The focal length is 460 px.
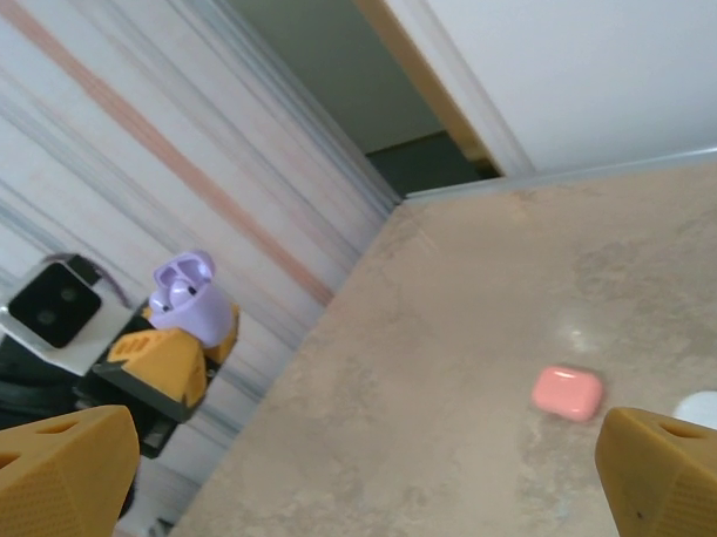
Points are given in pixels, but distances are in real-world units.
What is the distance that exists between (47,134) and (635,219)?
80.1 cm

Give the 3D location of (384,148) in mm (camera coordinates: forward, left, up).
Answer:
(3576, -201, 934)

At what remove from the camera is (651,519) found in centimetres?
7.8

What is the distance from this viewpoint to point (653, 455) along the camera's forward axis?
0.253 ft

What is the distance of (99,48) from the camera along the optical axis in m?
0.705

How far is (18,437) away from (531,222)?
2.085ft

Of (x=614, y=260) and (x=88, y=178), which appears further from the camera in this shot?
(x=88, y=178)

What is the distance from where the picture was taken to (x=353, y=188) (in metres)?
0.967

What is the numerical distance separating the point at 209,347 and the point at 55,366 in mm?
120

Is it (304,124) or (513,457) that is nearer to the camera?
(513,457)

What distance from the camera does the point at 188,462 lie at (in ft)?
2.615

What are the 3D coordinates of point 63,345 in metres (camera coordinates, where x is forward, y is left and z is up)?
(0.275, 0.175, -0.046)

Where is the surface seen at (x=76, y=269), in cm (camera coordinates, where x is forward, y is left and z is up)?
(29.5, 18.0, 0.0)

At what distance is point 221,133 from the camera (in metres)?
0.816

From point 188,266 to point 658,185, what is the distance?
0.525 metres

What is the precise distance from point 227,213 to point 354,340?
1.073 ft

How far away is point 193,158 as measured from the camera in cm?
79.2

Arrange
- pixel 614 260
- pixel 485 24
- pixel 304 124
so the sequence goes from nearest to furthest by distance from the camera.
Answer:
1. pixel 614 260
2. pixel 485 24
3. pixel 304 124

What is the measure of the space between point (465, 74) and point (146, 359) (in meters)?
0.659

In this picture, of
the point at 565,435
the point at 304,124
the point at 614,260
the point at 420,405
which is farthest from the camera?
the point at 304,124

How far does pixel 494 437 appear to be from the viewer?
454mm

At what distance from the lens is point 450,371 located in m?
0.551

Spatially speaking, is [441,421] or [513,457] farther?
[441,421]
